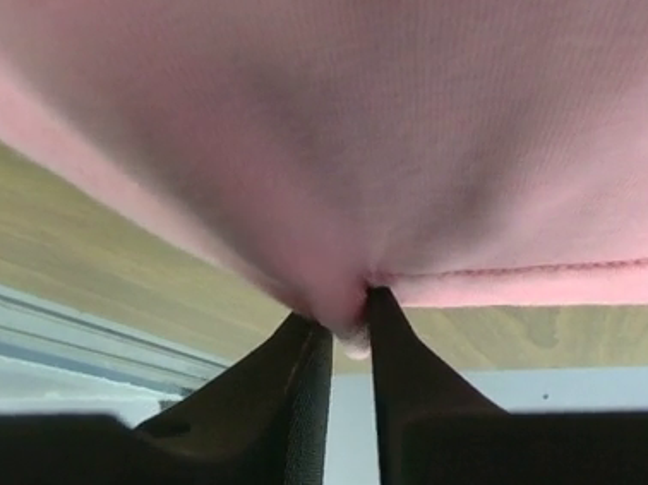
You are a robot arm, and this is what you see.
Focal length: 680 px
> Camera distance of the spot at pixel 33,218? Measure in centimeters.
11.3 centimeters.
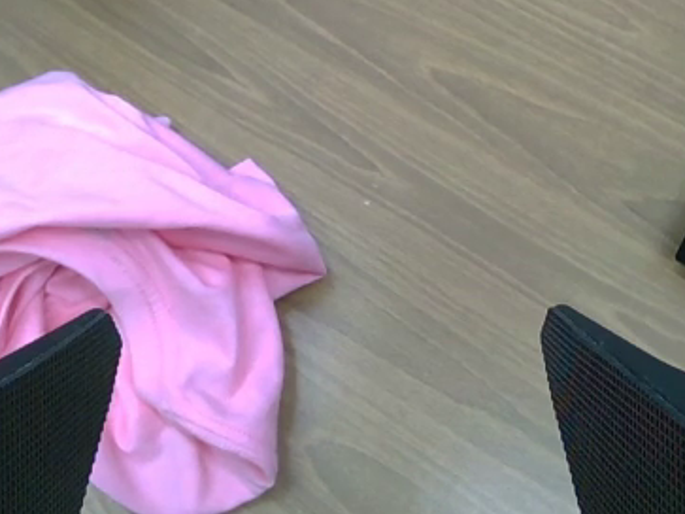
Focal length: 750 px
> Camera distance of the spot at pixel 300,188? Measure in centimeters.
41.1 centimeters.
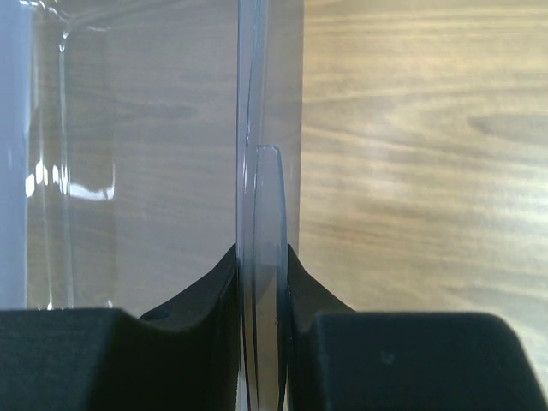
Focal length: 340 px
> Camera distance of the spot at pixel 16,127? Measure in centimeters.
31.0 centimeters.
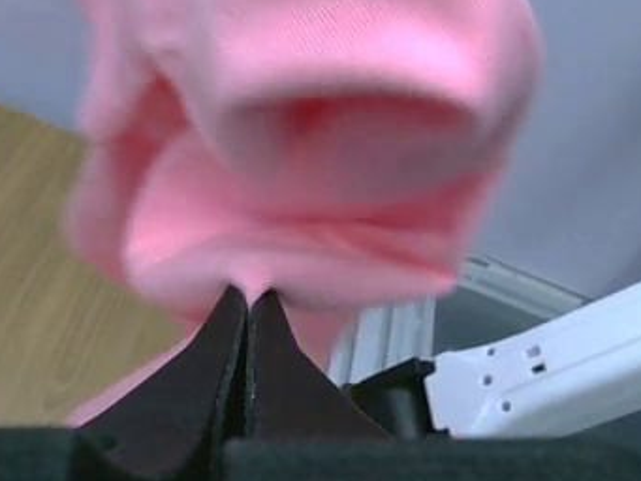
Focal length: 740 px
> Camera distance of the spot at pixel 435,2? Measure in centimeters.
13.5 centimeters.
